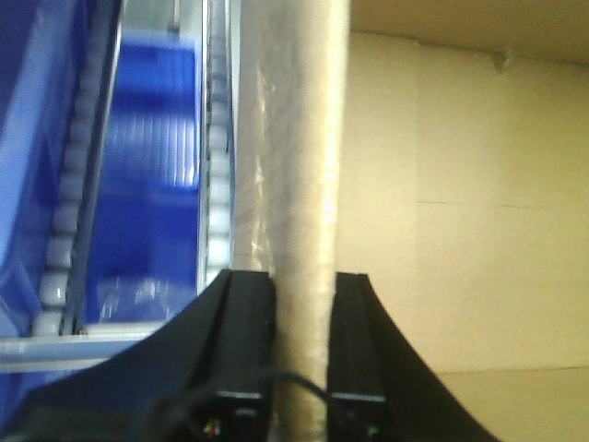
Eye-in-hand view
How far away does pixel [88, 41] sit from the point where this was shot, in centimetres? 54.7 centimetres
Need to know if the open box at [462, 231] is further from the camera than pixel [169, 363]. yes
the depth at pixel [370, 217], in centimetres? 33.6 centimetres
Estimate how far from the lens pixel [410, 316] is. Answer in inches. 13.4 inches
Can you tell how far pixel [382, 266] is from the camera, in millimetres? 336 millimetres
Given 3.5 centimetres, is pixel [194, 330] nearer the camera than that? no
